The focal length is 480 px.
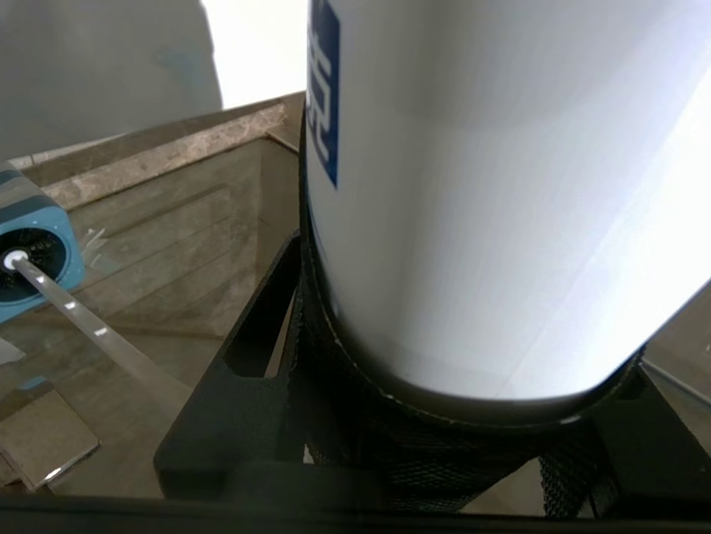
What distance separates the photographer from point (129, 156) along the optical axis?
2.032 ft

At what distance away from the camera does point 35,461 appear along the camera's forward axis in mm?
374

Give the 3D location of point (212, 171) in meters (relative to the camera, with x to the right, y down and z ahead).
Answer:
(-0.208, -0.138, 0.698)

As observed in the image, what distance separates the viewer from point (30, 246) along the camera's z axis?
442mm

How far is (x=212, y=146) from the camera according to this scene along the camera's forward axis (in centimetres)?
70.2

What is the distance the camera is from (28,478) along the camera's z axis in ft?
1.203

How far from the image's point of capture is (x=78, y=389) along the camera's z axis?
16.86 inches

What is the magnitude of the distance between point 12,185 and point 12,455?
234mm

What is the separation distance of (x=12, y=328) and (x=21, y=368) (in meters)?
0.048

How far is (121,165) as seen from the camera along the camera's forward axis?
0.613 m

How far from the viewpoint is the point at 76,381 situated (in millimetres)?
433

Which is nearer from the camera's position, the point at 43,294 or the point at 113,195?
the point at 43,294

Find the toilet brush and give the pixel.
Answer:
[89, 326]

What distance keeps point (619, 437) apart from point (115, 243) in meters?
0.650

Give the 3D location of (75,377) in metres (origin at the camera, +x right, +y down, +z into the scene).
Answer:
(-0.253, 0.100, 0.435)

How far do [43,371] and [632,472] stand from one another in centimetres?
48.8
